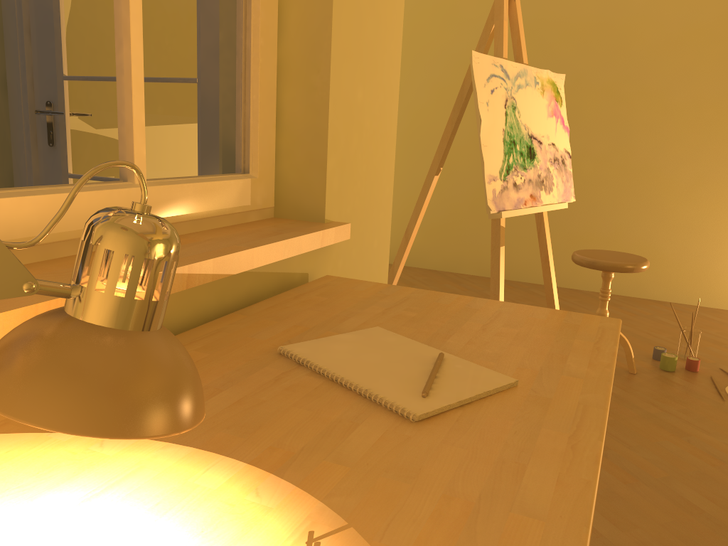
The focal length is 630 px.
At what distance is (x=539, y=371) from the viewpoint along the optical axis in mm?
966

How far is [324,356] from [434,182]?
272 centimetres

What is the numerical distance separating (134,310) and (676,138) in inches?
181

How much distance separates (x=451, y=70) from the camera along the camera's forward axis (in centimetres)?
479

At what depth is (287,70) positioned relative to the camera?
5.02ft

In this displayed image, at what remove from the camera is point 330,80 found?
4.89 ft

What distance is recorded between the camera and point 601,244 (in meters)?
4.58

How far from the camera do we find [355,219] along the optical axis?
173cm

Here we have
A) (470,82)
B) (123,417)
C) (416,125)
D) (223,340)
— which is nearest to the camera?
(123,417)

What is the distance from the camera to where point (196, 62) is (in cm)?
128

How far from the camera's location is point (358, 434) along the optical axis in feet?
2.41

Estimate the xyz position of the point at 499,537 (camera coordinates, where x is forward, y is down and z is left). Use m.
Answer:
(0.56, 0.23, -0.12)

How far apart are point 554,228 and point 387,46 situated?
3.24 metres

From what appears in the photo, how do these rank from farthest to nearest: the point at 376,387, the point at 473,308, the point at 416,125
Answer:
the point at 416,125, the point at 473,308, the point at 376,387

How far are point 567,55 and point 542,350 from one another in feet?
12.9

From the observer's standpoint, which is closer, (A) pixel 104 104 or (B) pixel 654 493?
(A) pixel 104 104

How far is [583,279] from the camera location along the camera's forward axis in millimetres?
4682

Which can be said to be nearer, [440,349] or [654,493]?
[440,349]

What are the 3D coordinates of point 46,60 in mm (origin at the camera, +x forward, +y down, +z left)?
(967, -326, 487)

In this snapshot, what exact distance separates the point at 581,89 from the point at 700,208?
1.15 metres

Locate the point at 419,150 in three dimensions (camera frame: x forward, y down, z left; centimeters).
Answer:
(501, -97, -44)

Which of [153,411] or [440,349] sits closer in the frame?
[153,411]

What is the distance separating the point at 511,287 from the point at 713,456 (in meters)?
2.48
